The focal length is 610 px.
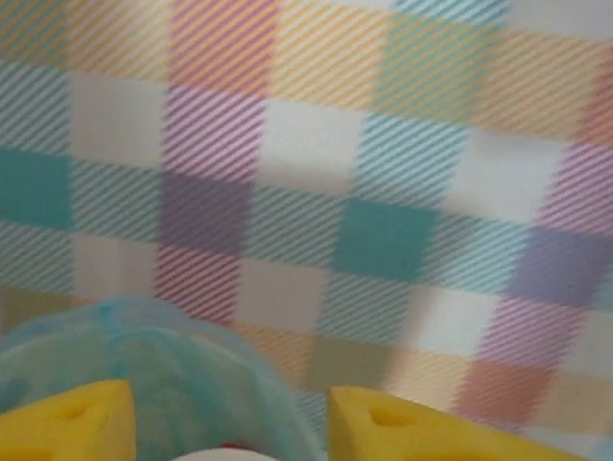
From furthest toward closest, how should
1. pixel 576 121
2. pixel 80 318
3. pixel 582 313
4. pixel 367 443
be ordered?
1. pixel 582 313
2. pixel 576 121
3. pixel 80 318
4. pixel 367 443

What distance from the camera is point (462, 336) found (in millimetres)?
678

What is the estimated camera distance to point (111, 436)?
0.268ft

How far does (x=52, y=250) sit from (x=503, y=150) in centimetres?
44.8

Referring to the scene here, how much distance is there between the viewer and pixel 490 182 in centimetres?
57.2

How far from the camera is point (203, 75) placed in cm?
51.0

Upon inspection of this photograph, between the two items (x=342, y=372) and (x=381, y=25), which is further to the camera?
(x=342, y=372)

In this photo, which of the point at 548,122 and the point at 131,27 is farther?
the point at 548,122

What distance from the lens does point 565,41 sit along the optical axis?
500 millimetres

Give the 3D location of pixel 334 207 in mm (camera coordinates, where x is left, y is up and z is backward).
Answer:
(-25, 23, -586)

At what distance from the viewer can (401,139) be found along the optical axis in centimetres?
54.7

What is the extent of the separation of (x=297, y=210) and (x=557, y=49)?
0.842 ft

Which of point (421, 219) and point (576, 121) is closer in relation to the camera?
point (576, 121)

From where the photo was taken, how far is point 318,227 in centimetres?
59.9

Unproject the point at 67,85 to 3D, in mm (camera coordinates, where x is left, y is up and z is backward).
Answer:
(210, 128, -512)

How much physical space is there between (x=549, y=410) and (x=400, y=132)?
394 millimetres

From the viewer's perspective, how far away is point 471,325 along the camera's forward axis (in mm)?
669

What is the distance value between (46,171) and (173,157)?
0.421ft

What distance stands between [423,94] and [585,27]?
0.130 metres

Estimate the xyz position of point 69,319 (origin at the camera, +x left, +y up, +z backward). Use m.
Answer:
(0.169, -0.064, -0.425)

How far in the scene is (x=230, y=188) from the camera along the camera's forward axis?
0.574 meters

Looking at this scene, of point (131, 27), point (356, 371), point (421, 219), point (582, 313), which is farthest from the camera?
point (356, 371)

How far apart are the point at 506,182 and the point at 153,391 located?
0.354 m
